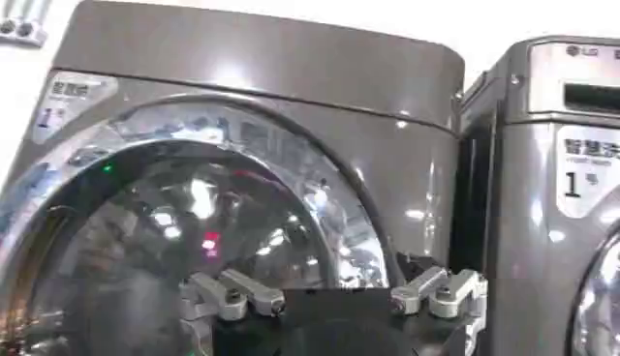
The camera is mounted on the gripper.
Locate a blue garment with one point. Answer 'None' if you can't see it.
None
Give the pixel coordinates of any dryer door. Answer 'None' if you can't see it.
(195, 232)
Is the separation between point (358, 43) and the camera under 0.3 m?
Nope
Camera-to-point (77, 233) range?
0.491 m
